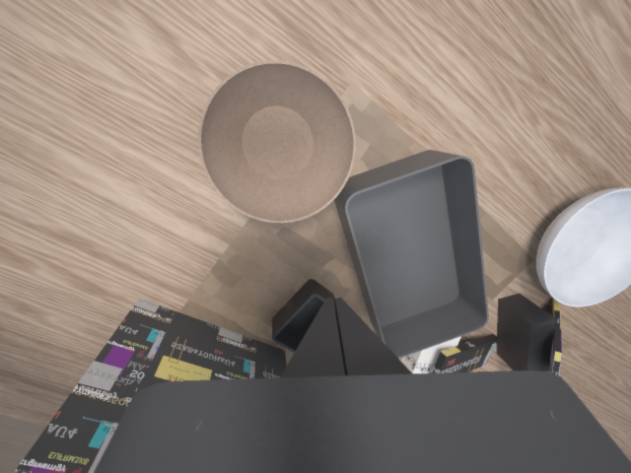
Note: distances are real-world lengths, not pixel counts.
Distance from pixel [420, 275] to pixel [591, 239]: 8.6 in
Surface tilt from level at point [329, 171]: 58°
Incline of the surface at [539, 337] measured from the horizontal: 0°
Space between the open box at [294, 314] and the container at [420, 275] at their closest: 1.3 in
